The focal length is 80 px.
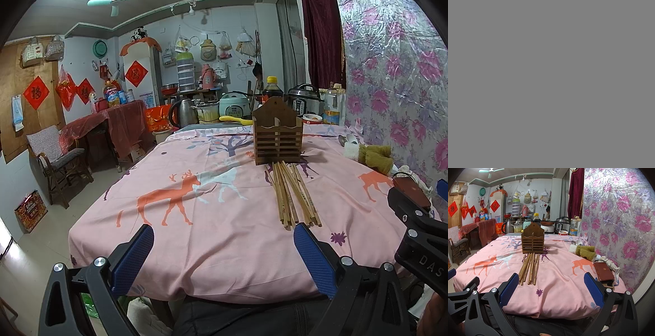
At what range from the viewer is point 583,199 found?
0.722 meters

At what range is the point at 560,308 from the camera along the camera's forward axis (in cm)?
19.7

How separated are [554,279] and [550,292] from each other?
72 millimetres

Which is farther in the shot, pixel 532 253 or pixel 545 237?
pixel 545 237

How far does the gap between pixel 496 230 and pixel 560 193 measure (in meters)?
2.269

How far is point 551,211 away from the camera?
232.5cm

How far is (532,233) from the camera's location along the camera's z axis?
18.69 inches

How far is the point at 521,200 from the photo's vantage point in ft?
7.126

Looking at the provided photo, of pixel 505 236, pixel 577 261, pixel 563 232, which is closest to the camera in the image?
pixel 577 261

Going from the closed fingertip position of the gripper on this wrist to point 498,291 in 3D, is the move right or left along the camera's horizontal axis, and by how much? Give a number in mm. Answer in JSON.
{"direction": "left", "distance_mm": 58}

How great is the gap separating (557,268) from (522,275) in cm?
16.7

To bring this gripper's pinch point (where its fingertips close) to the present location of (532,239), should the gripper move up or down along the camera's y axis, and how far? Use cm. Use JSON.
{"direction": "up", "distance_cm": 10.3}

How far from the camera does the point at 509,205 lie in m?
2.194

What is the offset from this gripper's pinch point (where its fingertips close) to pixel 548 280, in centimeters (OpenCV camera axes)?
(-1.5, 8.4, 17.9)

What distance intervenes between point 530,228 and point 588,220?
590mm

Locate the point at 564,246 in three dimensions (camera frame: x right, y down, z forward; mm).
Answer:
(113, -41, 673)

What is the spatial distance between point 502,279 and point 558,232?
1018 mm

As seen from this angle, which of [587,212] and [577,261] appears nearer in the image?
[577,261]

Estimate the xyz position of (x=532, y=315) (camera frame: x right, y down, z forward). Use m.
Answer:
(-0.060, 0.201, 0.180)

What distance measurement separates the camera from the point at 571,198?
1109 mm

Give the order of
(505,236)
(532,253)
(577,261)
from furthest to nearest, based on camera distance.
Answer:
(505,236), (532,253), (577,261)

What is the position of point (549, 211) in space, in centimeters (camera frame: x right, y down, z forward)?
(-6.5, -129.6, 238.9)

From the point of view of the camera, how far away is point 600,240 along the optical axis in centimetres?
57.4

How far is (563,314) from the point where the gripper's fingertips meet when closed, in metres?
0.173

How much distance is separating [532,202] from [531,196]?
26.1 cm

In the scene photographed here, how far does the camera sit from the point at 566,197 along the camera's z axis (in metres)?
2.128

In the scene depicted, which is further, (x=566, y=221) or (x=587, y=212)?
(x=566, y=221)
